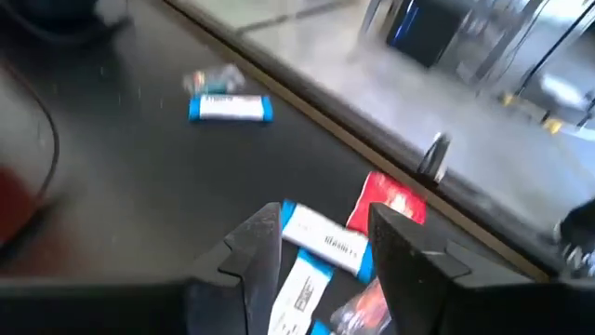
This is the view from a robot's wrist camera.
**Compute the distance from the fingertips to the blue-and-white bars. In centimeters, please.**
About 16.8 centimeters from the blue-and-white bars.

